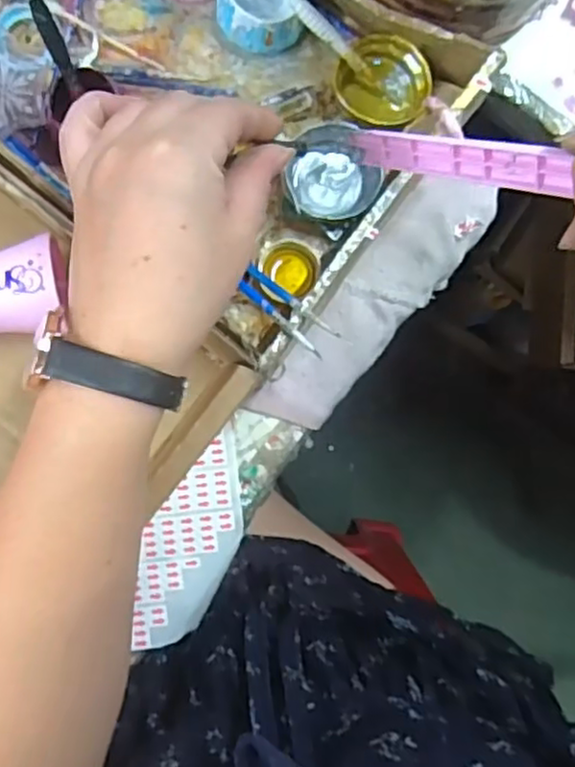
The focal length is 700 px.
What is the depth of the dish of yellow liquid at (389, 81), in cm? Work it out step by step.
Edges: (333, 81), (433, 81)
Physical size ≈ 5.3 cm
Size in pixels = 433 − 333 = 100 px
Distance = focal length × physical size / size in pixels = 700 × 5.3 / 100 = 37.1 cm
